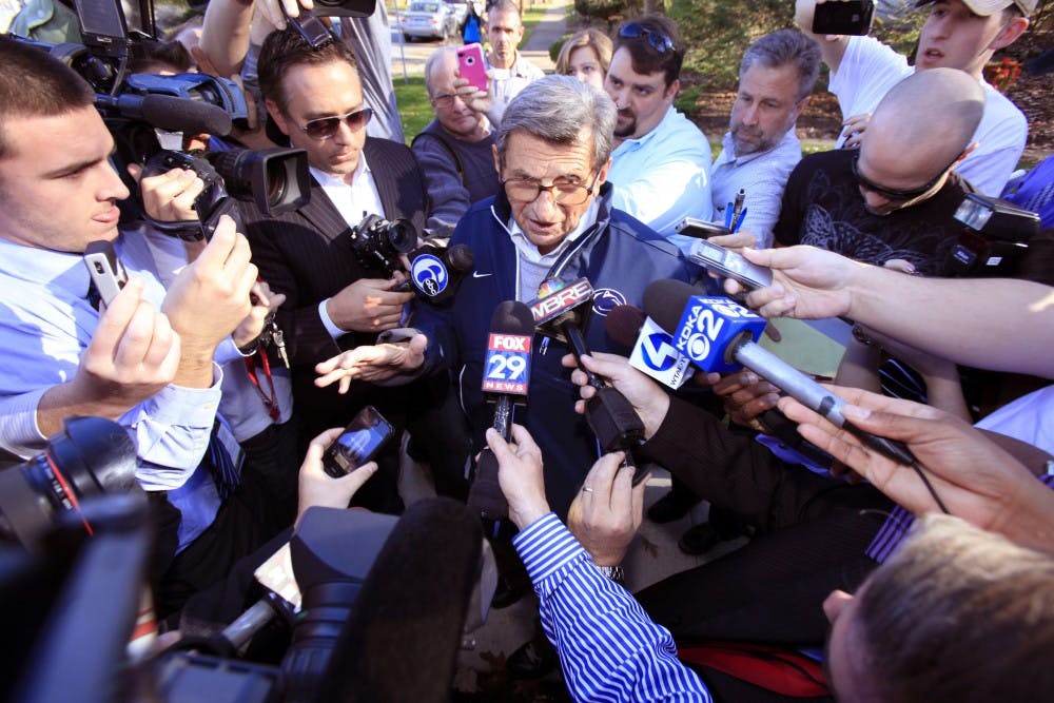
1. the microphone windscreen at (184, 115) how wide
43 mm
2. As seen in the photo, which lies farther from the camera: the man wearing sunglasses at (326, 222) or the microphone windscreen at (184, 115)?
the man wearing sunglasses
